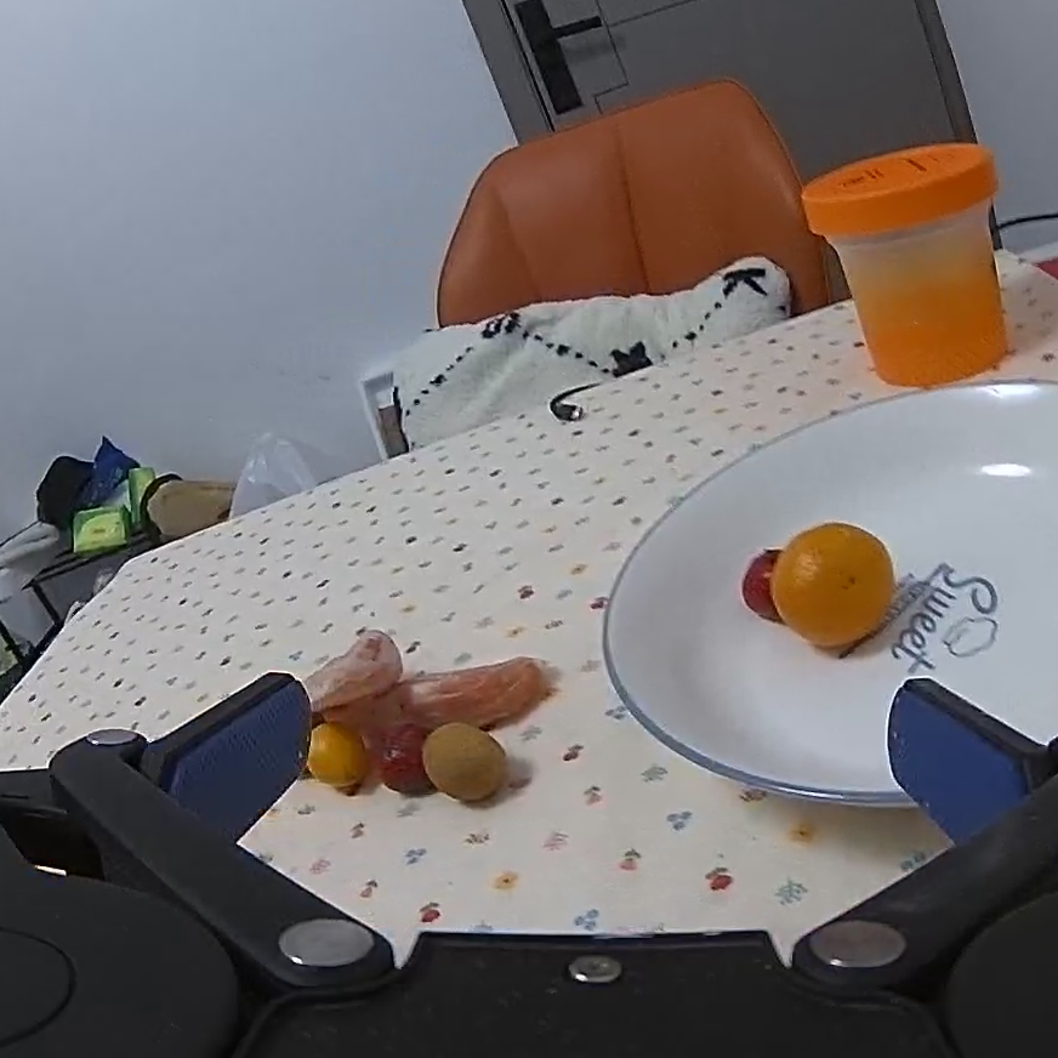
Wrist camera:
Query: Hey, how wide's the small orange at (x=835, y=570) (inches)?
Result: Around 1.5 inches across.
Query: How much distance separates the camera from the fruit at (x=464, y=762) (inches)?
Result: 11.1 inches, roughly.
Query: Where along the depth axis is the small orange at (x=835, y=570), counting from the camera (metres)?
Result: It's roughly 0.271 metres from the lens.
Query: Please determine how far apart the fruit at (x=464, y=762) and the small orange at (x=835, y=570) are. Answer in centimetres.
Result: The distance is about 13.3 centimetres.
